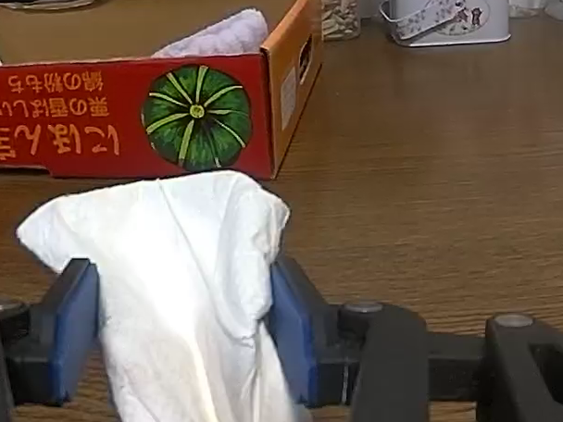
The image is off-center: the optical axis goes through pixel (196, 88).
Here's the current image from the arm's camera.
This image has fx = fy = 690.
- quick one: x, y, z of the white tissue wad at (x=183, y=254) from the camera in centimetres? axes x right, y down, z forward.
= (0.0, 3.0, 14.2)
